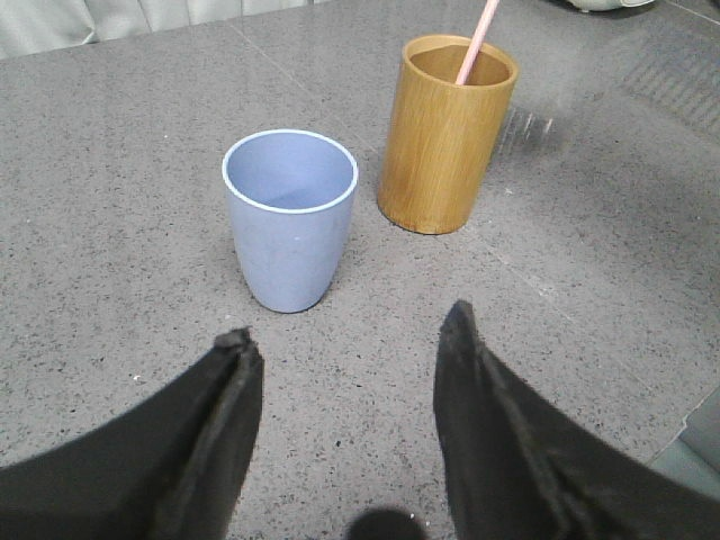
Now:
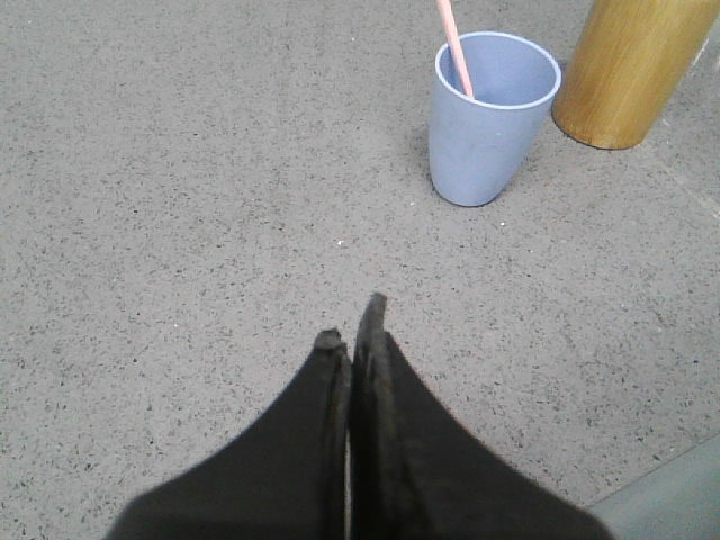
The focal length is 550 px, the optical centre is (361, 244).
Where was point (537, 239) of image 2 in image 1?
[366, 341]
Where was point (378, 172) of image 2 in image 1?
[188, 284]
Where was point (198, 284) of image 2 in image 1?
out of view
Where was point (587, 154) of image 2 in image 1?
[414, 241]
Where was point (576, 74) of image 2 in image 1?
[390, 164]
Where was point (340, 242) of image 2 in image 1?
[136, 377]
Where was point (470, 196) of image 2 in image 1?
[289, 302]
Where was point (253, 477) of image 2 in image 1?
on the gripper
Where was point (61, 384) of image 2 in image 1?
out of view
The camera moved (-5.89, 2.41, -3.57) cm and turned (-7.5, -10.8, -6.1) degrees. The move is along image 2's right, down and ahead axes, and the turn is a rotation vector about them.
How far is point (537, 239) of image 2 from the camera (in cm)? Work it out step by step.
Same point in image 1: (366, 341)
Lens distortion: small
Corrected for the turn = (366, 341) rotated by (7.5, 10.8, 6.1) degrees = (464, 275)
Shift in x = 464 - 537 = -73 px
Pixels from centre = 464 - 361 = 103 px
Depth = (focal length · move right - pixels from centre · move ahead) / shift = (550 · (-5.89) - 103 · (-3.57)) / (-73) = (-3239.5 - (-367.71)) / (-73) = -2871.79 / (-73) = 39.3 cm
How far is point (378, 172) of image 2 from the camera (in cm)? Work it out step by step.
Same point in image 1: (188, 284)
Lens distortion: small
Corrected for the turn = (188, 284) rotated by (7.5, 10.8, 6.1) degrees = (297, 199)
Shift in x = 297 - 378 = -81 px
Pixels from centre = 297 - 361 = -64 px
Depth = (focal length · move right - pixels from centre · move ahead) / shift = (550 · (-5.89) - (-64) · (-3.57)) / (-81) = (-3239.5 - 228.48) / (-81) = -3467.98 / (-81) = 42.8 cm
